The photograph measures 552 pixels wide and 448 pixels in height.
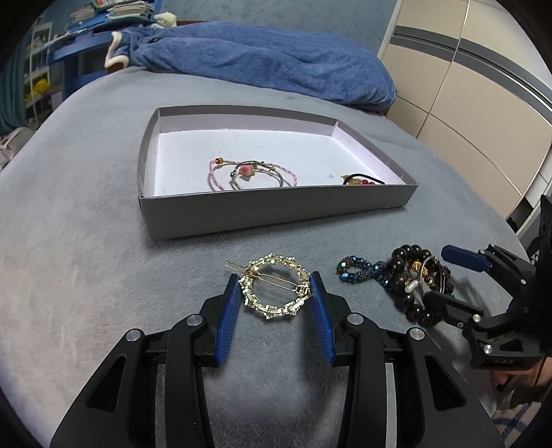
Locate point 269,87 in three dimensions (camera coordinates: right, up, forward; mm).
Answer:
(-28, 587, 748)

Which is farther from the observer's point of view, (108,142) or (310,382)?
(108,142)

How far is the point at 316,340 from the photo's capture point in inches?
4.13

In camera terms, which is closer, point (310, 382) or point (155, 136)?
point (310, 382)

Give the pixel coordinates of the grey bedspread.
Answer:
(86, 248)

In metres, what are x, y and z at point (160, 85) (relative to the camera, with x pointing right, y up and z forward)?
(-0.325, 0.401, 0.434)

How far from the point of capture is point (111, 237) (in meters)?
0.114

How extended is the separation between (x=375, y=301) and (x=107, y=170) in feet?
0.869

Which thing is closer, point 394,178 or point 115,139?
point 115,139

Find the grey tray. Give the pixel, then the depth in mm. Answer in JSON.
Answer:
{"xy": [276, 210], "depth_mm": 145}

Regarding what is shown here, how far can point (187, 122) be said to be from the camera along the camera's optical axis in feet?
0.762

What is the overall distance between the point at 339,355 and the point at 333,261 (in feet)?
0.304

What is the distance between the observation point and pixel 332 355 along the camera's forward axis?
0.064 metres

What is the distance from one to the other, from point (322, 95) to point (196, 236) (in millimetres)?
925

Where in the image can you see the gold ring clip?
(274, 288)

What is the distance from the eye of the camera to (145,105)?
0.300 m

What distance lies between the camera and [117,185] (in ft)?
0.484

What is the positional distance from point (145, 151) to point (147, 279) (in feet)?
0.339

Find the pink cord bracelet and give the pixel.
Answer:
(250, 172)

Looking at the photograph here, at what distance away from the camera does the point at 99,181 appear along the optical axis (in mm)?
144

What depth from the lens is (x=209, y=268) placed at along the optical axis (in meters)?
0.121
